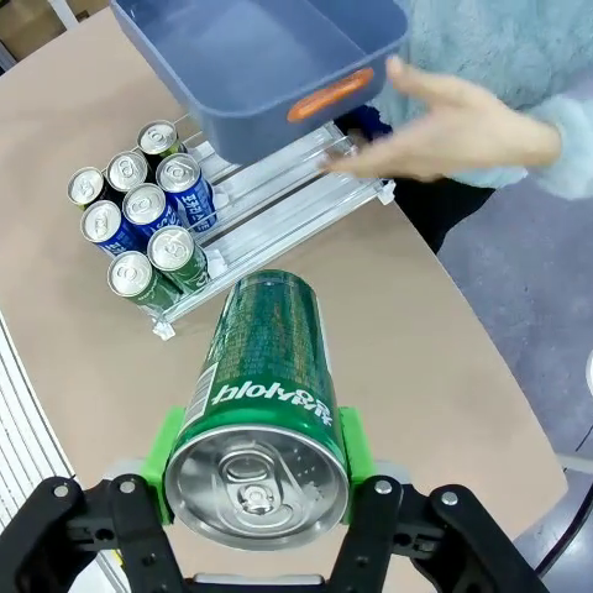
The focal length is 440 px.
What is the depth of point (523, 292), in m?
1.428
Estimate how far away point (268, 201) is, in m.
0.618
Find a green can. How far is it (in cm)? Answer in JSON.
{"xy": [256, 478], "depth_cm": 10.7}
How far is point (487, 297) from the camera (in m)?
1.441
